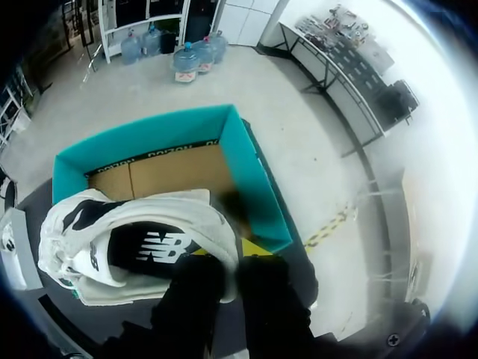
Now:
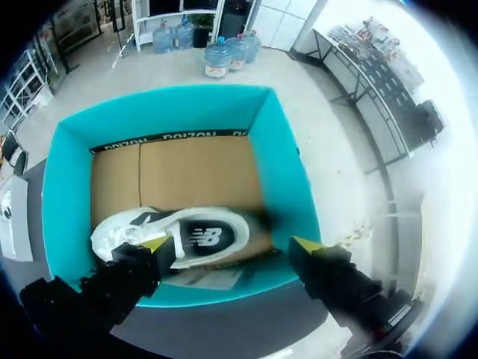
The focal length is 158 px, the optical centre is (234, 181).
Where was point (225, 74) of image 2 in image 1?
[195, 77]
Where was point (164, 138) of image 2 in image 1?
[149, 156]
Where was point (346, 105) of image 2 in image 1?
[317, 93]
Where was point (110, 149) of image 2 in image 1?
[103, 172]
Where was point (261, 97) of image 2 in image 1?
[224, 114]
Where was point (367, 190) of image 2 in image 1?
[345, 172]
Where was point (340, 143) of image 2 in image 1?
[313, 130]
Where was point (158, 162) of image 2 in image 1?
[146, 177]
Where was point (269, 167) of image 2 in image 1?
[238, 170]
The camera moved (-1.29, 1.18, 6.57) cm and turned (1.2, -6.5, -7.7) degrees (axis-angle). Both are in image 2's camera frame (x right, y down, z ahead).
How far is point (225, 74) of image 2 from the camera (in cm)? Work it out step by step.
Match in image 1: (195, 77)
Lens distortion: too large to triangulate
Estimated depth ≈ 143.3 cm
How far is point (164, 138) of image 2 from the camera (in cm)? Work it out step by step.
Match in image 1: (149, 156)
Lens distortion: too large to triangulate
Estimated depth ≈ 31.5 cm
